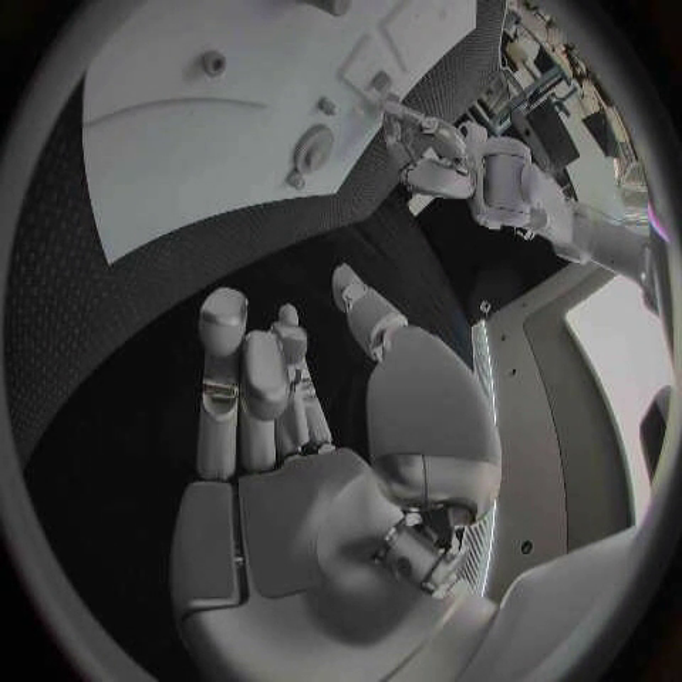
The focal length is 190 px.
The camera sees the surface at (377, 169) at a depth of 42 centimeters.
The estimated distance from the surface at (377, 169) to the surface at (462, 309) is 250 centimeters.
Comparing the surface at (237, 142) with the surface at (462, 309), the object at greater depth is the surface at (462, 309).
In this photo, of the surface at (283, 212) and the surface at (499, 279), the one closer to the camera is the surface at (283, 212).
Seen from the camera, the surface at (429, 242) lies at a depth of 214 centimeters.
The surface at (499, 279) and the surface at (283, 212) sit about 283 centimeters from each other.
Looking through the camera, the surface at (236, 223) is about 23 centimeters away.
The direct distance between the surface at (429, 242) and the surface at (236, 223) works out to 249 centimeters.
